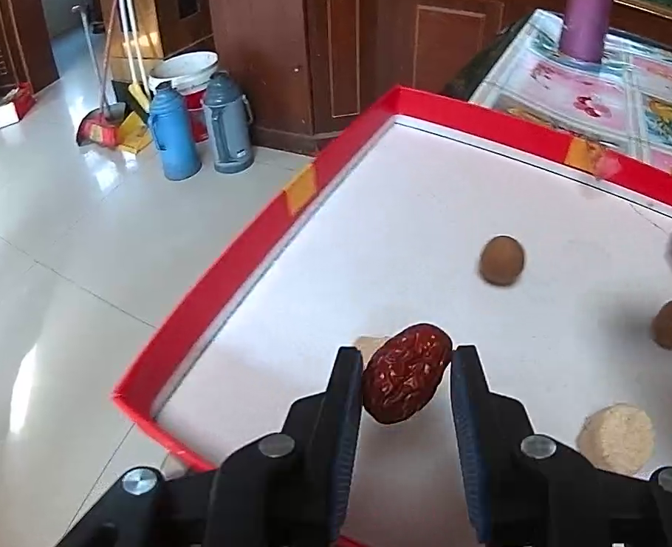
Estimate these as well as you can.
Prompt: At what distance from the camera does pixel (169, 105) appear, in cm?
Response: The camera is 143.8 centimeters from pixel (169, 105).

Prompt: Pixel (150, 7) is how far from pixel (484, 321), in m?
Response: Around 1.991 meters.

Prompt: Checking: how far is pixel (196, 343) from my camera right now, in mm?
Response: Pixel (196, 343) sits about 180 millimeters away.

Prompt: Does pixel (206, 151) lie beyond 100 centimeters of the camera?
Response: yes

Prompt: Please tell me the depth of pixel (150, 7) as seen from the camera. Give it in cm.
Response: 157.5 centimeters.

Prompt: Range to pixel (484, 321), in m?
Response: 0.192 meters from the camera.

